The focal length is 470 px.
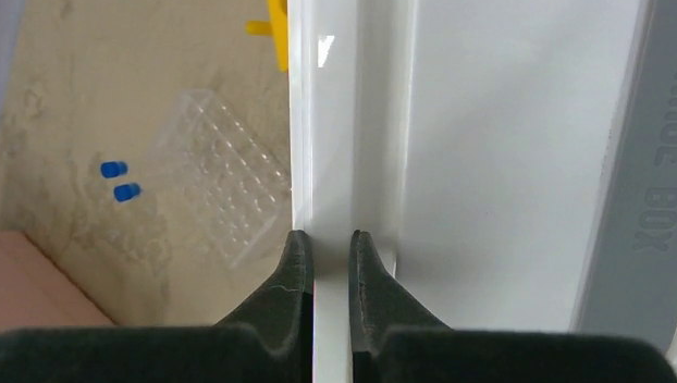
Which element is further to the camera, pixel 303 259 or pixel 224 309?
pixel 224 309

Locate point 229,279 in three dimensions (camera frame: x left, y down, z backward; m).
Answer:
(0.100, 0.080, -0.432)

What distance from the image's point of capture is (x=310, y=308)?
8.7cm

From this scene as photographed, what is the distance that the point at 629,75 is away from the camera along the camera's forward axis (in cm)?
13.6

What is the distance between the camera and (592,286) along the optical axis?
0.159 meters

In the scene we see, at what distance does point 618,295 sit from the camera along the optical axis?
0.523 ft

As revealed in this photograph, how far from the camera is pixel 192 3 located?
397 mm

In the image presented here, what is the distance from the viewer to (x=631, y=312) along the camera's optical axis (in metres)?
0.161

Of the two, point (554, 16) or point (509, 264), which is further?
point (509, 264)

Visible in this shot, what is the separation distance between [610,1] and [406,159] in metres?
0.071

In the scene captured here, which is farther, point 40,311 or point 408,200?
point 40,311

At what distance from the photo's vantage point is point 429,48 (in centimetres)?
13.8

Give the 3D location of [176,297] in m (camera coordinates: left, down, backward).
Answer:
(0.162, 0.107, -0.473)

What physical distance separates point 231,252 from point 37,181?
0.307 metres

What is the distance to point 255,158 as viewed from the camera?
392 millimetres

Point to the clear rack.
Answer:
[226, 169]

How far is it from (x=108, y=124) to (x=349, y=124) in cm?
42.7

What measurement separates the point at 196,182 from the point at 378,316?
14.76 inches
